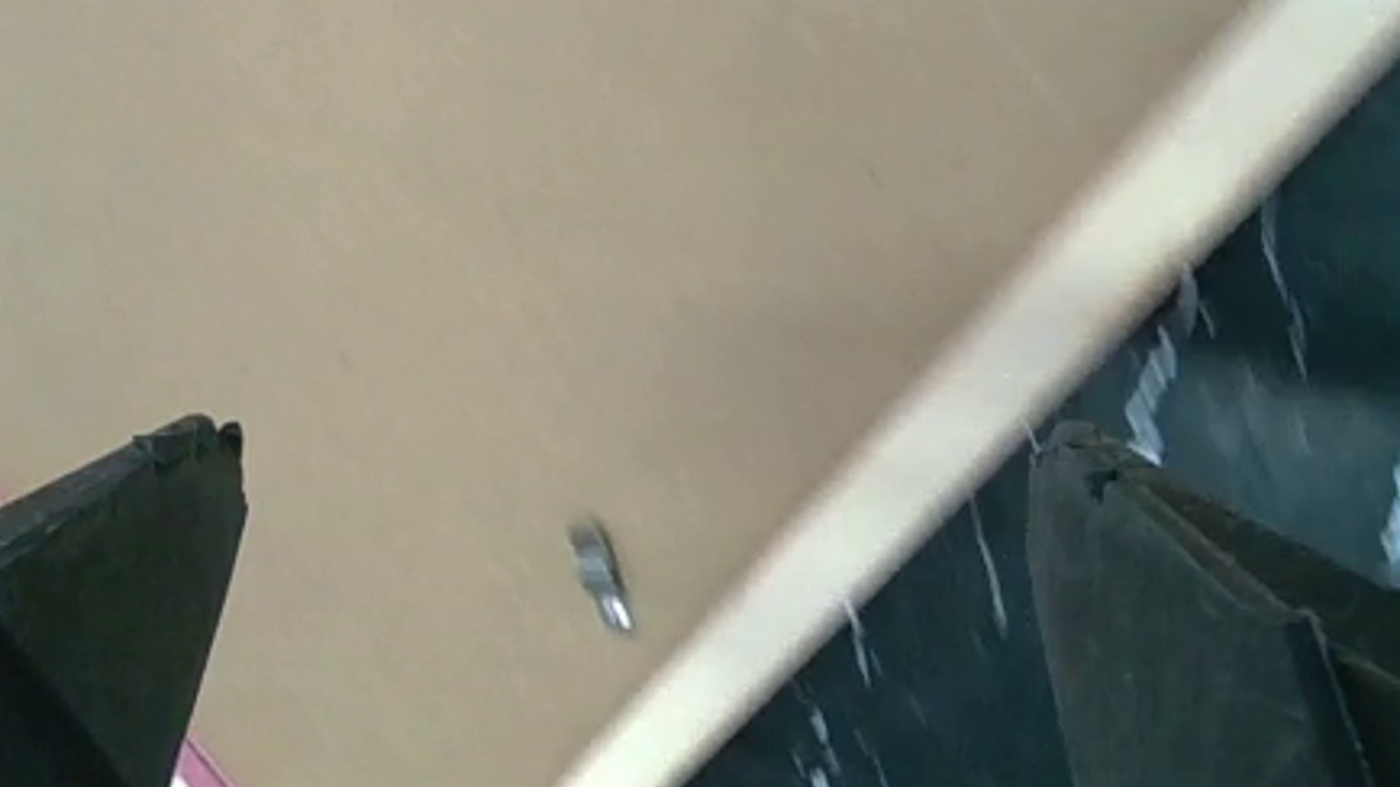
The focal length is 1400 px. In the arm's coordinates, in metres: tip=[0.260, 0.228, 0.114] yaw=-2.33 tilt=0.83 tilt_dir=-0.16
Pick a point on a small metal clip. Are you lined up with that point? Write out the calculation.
Small metal clip: at (595, 549)
Going straight down, the gripper lands at: (940, 290)
Gap right in the image ≈ -0.068 m
Gap up in the image ≈ -0.059 m
Image right, in the arm's axes = (cos(yaw), sin(yaw)) = (cos(-2.33), sin(-2.33)) = (-0.688, -0.725)
Image up, in the arm's axes = (-sin(yaw), cos(yaw)) = (0.725, -0.688)
Move = gap right * image right + gap up * image up = -0.068 * (-0.688, -0.725) + (-0.059) * (0.725, -0.688) = (0.004, 0.090) m
Goal = tip + move = (0.260, 0.228) + (0.004, 0.090) = (0.264, 0.318) m
Distance to move = sqrt(0.004^2 + 0.090^2) = 0.090 m
Lined up (within 0.02 m)? 0.090 >= 0.02, so no
